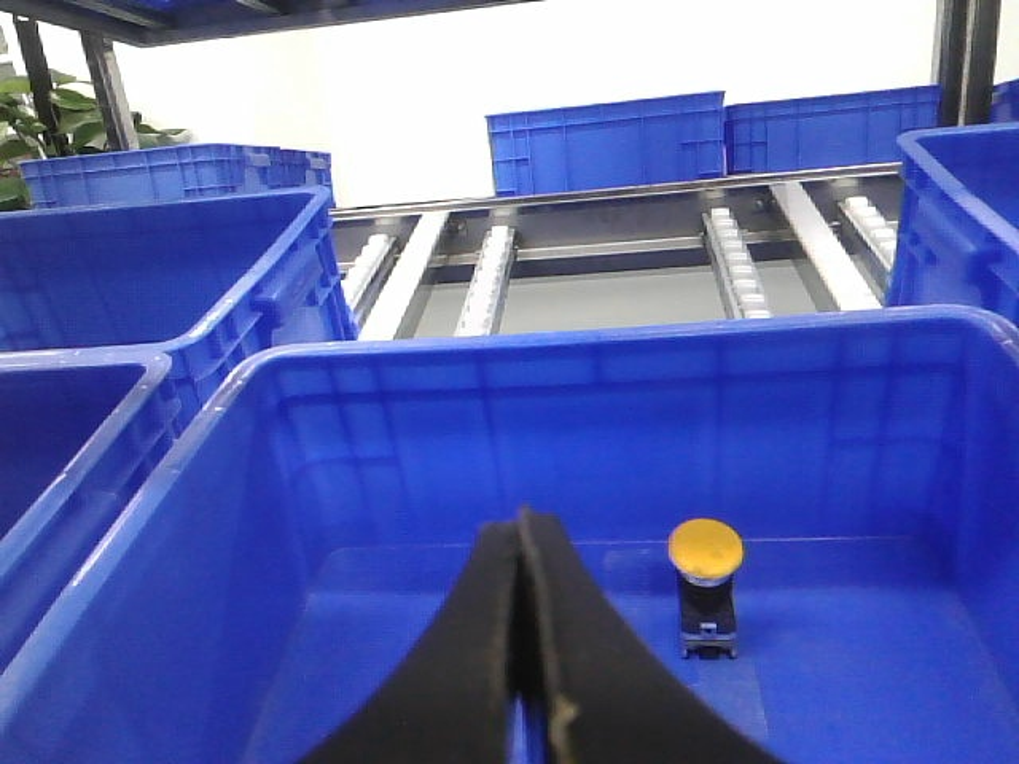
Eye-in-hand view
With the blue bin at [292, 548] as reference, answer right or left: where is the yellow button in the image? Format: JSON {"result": "right"}
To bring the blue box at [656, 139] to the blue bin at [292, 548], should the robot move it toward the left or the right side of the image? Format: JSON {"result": "left"}
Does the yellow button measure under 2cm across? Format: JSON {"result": false}
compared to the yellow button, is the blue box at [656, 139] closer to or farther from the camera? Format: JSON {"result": "farther"}
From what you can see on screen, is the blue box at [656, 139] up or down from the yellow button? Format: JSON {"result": "up"}
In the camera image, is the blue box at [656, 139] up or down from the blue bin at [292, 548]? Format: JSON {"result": "up"}
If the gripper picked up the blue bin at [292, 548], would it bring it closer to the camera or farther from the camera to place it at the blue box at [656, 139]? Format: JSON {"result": "farther"}
